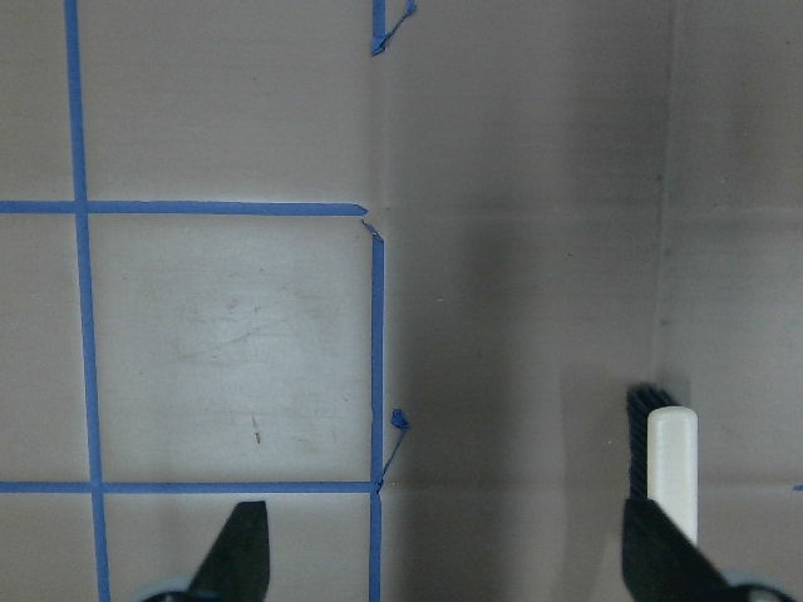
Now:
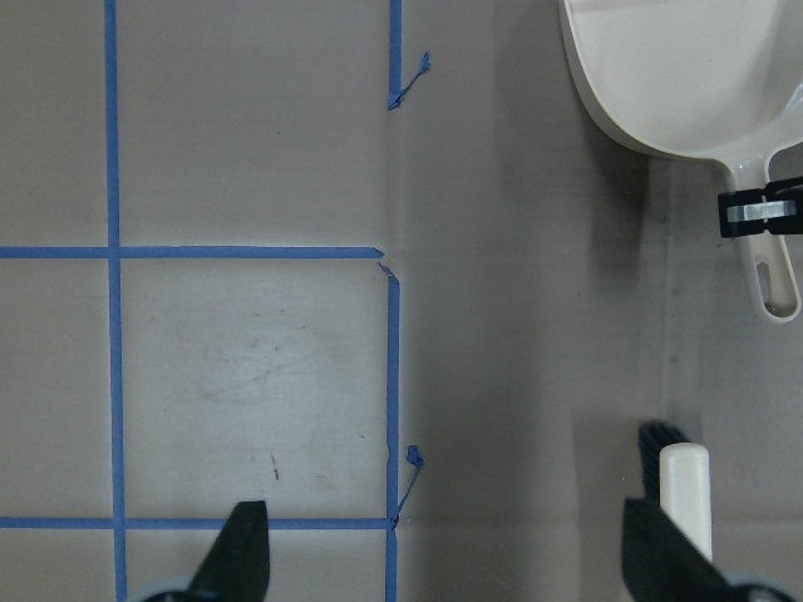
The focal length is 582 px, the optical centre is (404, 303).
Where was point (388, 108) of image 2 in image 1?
[371, 53]
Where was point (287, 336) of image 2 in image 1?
[267, 297]
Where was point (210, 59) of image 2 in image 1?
out of view
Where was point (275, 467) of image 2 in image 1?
[256, 430]
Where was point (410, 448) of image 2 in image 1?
[395, 411]
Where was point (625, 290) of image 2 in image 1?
[617, 250]
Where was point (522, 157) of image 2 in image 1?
[514, 109]
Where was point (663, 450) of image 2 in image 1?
[651, 414]
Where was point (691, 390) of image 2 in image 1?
[681, 353]
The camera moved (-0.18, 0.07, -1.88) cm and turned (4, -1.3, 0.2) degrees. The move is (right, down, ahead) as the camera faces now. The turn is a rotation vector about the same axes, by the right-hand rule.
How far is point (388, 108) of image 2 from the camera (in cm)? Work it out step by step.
Same point in image 1: (371, 53)
Lens distortion: small
With the camera's turn undone = (371, 53) rotated by (-4, 1.3, -0.2) degrees = (384, 100)
Shift in y = 100 - 108 = -8 px, too small to triangulate
Depth by eye ≈ 49.8 cm
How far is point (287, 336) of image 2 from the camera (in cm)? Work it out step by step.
Same point in image 1: (267, 297)
Lens distortion: small
With the camera's turn undone = (267, 297) rotated by (-4, 1.3, -0.2) degrees = (281, 338)
Shift in x = 281 - 287 = -6 px, too small to triangulate
Depth by eye ≈ 50.9 cm
